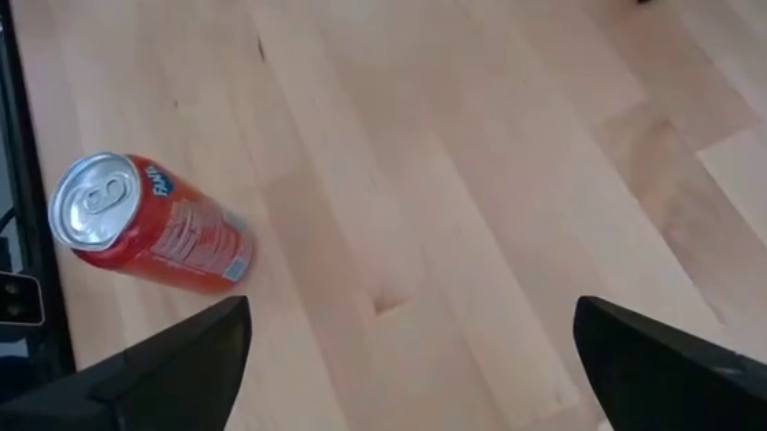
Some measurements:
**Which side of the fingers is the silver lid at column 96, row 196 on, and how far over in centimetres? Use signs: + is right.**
-15.5

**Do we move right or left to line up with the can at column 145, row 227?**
left

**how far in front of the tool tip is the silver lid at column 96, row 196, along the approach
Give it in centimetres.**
12.8

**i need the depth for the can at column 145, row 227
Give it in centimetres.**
22.9

